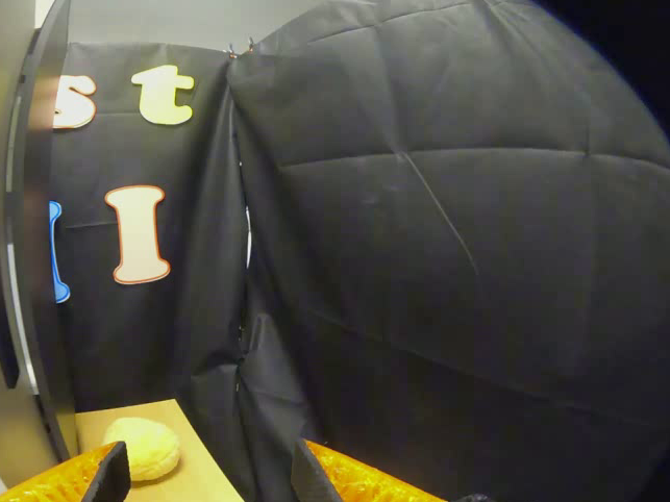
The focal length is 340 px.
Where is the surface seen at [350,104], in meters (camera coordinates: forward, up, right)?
(0.597, 0.315, 0.056)

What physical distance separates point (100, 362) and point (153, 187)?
54.6 centimetres

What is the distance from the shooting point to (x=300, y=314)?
0.797 metres

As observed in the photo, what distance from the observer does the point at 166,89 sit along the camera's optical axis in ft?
2.599

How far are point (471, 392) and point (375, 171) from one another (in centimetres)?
43.8

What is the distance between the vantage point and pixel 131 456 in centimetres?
40.5

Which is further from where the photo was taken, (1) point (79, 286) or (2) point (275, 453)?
(2) point (275, 453)

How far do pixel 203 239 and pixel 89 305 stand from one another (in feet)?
1.222

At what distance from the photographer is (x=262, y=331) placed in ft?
2.984

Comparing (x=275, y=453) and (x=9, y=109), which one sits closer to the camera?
(x=9, y=109)

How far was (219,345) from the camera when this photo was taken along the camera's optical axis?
0.882 metres

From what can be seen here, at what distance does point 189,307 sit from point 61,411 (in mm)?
556

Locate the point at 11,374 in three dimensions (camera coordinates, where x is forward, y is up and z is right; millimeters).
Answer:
(105, -71, -168)

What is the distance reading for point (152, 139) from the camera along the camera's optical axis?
76.7 cm

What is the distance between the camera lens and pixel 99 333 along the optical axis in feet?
2.128

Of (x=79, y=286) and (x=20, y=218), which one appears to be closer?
(x=20, y=218)

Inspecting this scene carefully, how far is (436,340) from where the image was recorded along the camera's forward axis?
53.0 centimetres
